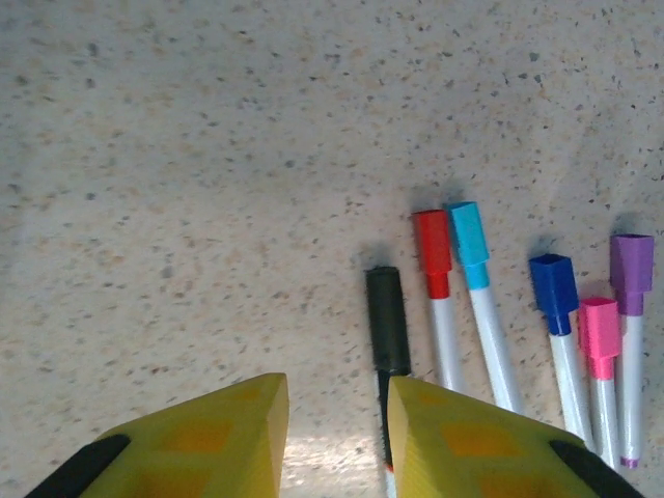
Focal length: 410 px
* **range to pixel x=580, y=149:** 17 cm
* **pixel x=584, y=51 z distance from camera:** 17 cm
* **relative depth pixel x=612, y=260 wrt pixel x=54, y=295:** 3 cm
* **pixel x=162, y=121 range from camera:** 15 cm
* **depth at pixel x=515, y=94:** 17 cm
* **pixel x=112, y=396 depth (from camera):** 16 cm
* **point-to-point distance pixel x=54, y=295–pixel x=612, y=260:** 23 cm
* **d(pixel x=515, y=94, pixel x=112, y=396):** 20 cm
